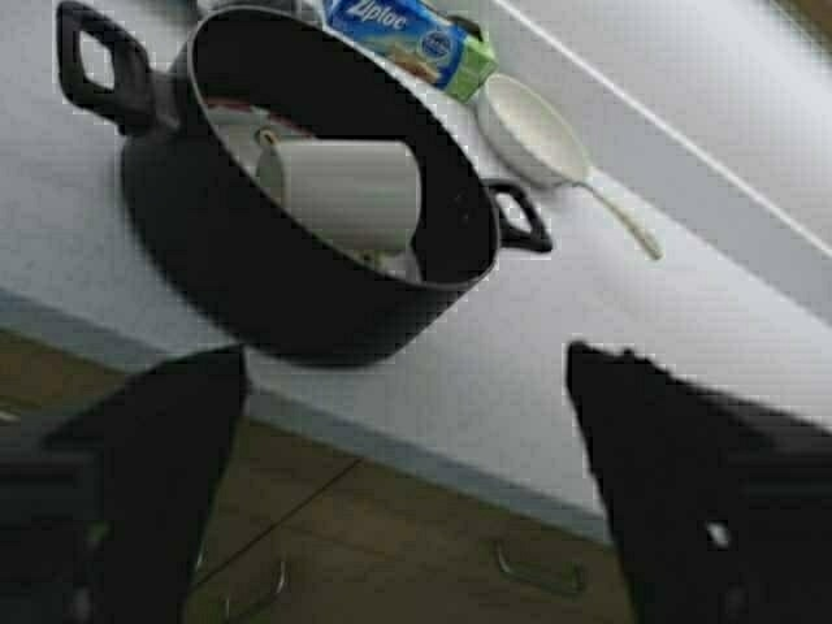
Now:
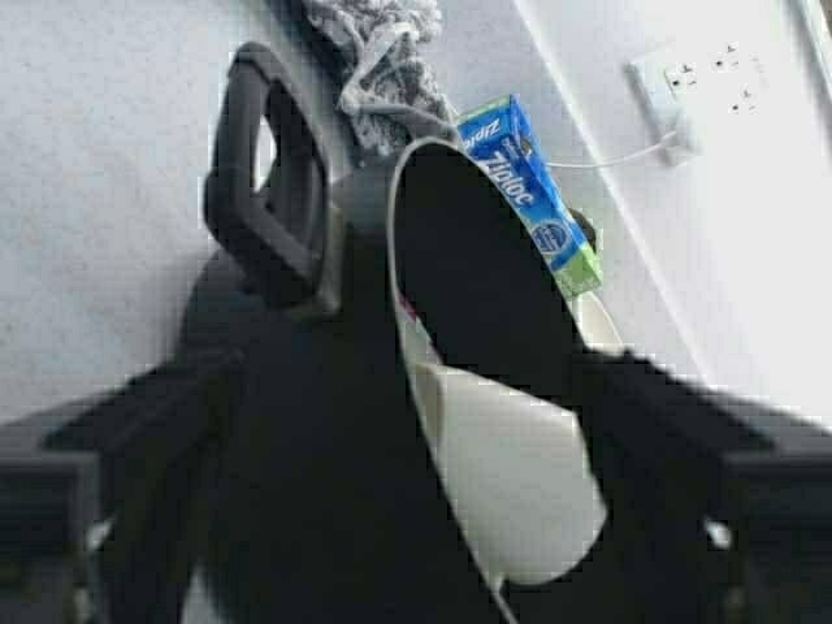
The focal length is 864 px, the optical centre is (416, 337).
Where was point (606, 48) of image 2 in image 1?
out of view
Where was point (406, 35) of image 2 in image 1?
out of view
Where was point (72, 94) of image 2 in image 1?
out of view
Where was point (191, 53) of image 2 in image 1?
hidden
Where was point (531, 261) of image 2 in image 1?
[361, 69]
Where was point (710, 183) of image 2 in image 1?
out of view
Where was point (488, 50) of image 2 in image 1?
out of view
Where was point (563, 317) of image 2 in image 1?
[404, 99]
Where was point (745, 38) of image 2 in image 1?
out of view
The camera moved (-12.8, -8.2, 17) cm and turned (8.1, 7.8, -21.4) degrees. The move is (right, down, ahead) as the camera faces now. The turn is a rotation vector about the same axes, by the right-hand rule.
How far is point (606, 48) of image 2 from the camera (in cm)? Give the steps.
Same point in image 1: out of view, so can't triangulate
Estimated depth: about 70.4 cm
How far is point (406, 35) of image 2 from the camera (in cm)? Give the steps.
Same point in image 1: out of view, so can't triangulate
Estimated depth: about 51.7 cm
